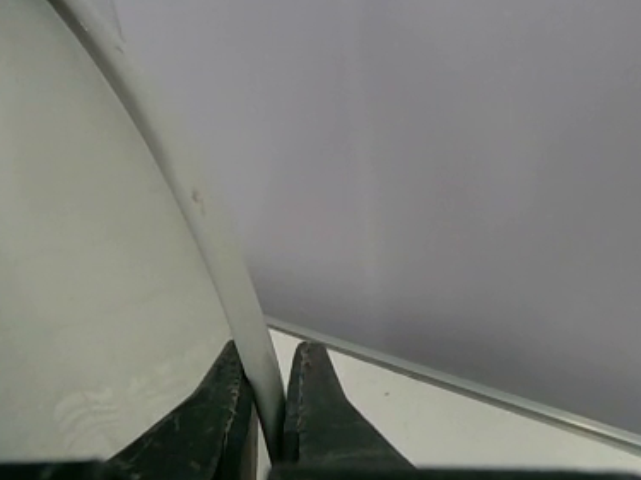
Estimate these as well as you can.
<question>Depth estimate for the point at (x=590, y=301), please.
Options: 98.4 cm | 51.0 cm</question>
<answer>51.0 cm</answer>
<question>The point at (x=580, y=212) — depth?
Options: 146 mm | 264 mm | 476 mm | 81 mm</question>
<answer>476 mm</answer>
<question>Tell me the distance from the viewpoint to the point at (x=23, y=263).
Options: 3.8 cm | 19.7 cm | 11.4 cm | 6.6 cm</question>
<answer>19.7 cm</answer>
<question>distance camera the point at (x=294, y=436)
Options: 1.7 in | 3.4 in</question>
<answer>3.4 in</answer>
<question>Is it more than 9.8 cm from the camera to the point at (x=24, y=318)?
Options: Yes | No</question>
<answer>Yes</answer>
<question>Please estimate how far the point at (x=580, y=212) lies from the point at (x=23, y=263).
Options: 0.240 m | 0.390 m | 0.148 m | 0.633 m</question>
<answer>0.390 m</answer>
